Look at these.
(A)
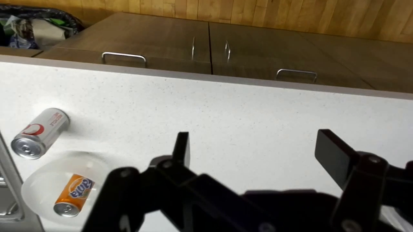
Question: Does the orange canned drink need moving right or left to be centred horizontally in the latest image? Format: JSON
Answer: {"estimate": "right"}

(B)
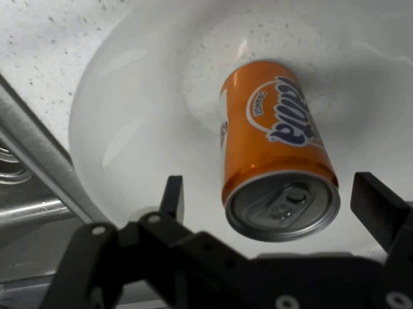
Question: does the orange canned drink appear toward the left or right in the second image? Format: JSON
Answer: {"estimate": "right"}

